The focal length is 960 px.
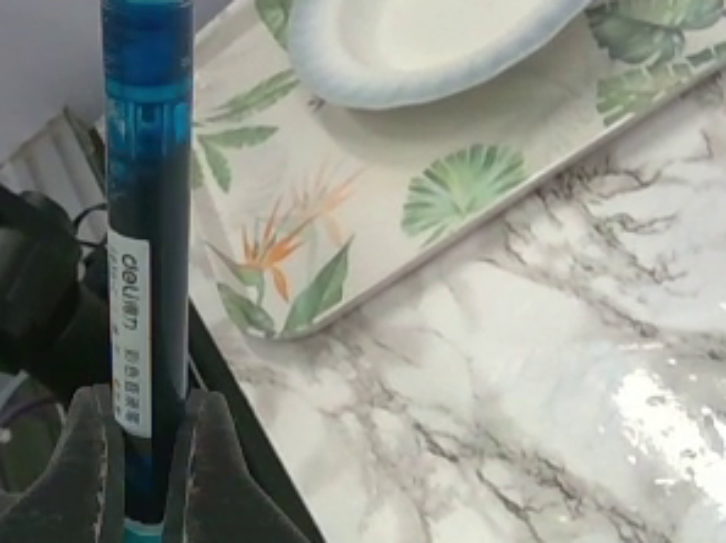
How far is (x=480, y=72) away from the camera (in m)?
0.507

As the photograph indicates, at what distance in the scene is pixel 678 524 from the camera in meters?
0.388

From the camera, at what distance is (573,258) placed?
18.84 inches

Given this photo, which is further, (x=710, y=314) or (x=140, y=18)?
(x=710, y=314)

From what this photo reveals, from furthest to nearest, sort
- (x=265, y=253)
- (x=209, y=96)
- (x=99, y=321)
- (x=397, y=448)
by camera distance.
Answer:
(x=209, y=96)
(x=265, y=253)
(x=99, y=321)
(x=397, y=448)

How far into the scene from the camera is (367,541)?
442 millimetres

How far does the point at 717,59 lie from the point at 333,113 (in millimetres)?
223

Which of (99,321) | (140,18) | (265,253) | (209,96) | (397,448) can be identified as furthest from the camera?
(209,96)

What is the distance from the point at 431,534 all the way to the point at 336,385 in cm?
10.0

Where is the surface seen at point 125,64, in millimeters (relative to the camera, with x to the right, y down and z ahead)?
(-24, -21, 97)

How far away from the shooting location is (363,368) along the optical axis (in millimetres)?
498

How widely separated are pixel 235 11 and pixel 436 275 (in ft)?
1.027

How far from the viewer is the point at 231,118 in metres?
0.660

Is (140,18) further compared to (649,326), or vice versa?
(649,326)

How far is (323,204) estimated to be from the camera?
57.0cm

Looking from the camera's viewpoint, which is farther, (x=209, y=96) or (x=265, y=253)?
(x=209, y=96)

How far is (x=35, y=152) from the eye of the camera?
77.5 cm

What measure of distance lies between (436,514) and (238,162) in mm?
290

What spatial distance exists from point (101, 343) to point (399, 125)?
21.5 cm

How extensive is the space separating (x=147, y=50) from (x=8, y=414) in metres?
0.565

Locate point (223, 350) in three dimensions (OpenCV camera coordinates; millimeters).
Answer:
(-81, 46, 550)

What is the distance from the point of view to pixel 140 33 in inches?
3.74

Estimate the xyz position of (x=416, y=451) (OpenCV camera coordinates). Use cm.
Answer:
(2.4, 8.4, 45.7)
